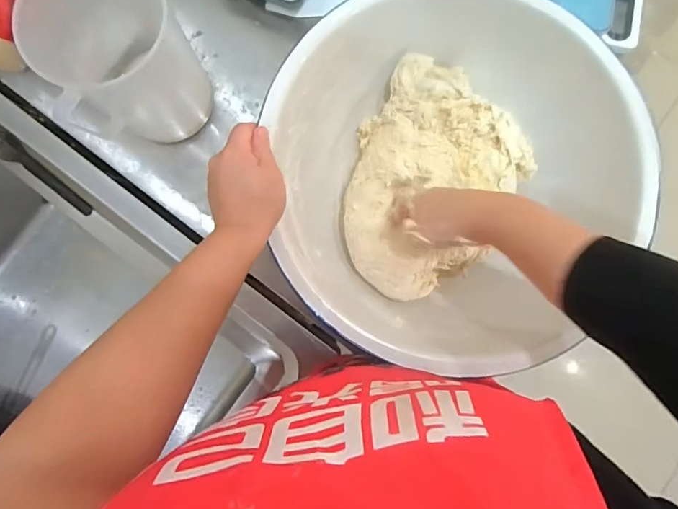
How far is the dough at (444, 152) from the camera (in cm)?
51.4
